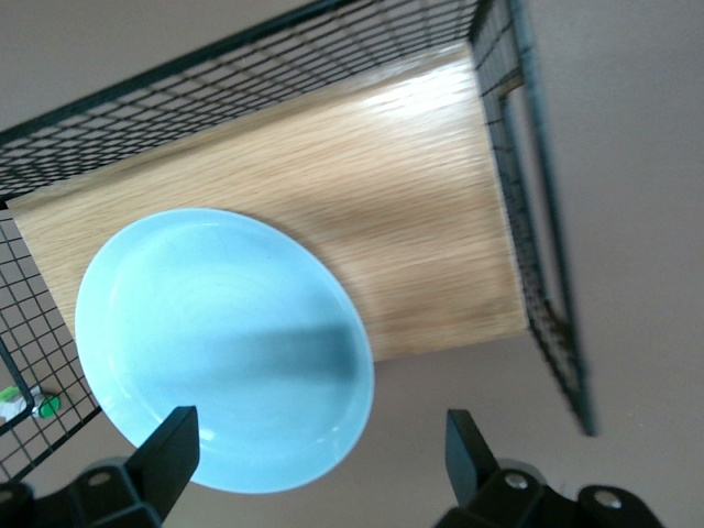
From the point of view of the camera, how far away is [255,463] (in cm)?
27.8

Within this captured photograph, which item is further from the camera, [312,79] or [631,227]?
[631,227]

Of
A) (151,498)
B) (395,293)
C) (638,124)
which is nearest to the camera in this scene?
(151,498)

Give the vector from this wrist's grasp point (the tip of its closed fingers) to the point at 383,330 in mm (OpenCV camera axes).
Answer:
(27, -22, 82)

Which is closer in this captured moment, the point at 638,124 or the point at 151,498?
the point at 151,498

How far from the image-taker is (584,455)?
0.422 meters

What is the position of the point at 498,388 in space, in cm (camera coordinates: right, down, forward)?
(14.2, 12.1, 41.7)

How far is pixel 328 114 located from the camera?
0.216 metres

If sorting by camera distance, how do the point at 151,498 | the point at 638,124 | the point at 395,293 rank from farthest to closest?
the point at 638,124 → the point at 395,293 → the point at 151,498

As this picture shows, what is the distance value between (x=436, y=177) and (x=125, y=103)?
0.459ft

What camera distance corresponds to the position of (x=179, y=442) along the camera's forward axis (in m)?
0.135

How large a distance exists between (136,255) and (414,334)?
16.6 cm

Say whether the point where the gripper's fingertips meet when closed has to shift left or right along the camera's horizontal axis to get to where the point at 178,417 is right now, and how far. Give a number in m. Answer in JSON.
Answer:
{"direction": "left", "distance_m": 0.047}

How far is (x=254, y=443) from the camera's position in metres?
0.278

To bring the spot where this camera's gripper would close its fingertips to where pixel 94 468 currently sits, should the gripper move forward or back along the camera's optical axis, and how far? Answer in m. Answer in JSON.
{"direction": "back", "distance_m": 0.053}

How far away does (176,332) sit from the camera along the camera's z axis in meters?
0.264

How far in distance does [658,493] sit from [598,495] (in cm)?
44.1

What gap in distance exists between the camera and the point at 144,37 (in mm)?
379

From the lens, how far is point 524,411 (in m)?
0.420

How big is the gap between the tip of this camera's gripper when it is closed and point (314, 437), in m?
0.111

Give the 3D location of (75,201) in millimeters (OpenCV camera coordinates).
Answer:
(-170, -39, 257)

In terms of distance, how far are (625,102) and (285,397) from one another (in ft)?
1.099

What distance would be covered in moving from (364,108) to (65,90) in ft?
1.166

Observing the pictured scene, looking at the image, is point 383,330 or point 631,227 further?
point 631,227

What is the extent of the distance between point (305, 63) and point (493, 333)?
0.166m

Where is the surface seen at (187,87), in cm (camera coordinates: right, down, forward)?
(-6.8, -7.3, 17.3)

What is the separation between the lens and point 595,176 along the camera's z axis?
1.139 ft
